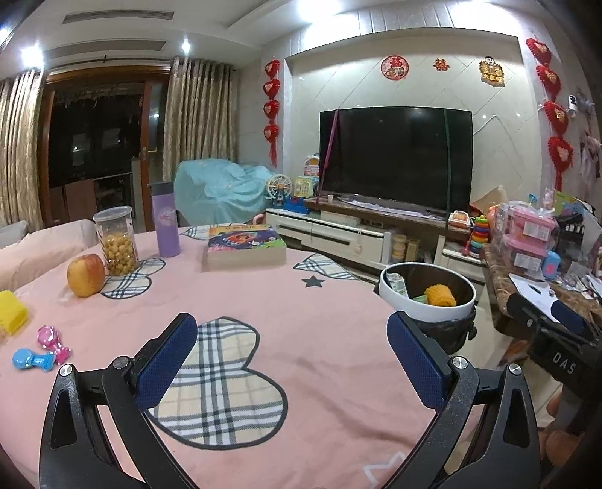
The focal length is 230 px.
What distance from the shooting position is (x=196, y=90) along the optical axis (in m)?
2.11

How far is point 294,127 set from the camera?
83.07 inches

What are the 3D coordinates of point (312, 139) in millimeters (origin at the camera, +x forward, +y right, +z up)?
(2006, 206, 1017)

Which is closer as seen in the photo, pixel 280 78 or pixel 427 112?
pixel 427 112

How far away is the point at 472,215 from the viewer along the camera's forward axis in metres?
1.11

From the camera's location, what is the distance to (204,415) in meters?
0.17

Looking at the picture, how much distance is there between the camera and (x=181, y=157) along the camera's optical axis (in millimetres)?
2315

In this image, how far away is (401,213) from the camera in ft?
4.55

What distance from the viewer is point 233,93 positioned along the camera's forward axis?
249.3 centimetres

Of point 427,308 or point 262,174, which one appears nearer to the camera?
point 427,308

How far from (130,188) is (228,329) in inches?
146.58

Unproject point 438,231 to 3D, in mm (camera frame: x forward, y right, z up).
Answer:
(1164, 875, 94)

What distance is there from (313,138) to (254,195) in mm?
771

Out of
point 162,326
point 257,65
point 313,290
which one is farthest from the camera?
point 257,65

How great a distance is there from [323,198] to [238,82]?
216.6 cm

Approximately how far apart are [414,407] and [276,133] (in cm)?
237.9

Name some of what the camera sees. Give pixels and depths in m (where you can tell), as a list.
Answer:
- book (243, 246): 0.497 m
- apple (85, 275)
- pink tablecloth (320, 339): 0.290 m
- snack jar (115, 241): 0.412 m
- purple bottle (164, 220): 0.509 m
- white-rimmed trash bin (391, 292): 0.353 m

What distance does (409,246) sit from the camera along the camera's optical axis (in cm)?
134.4
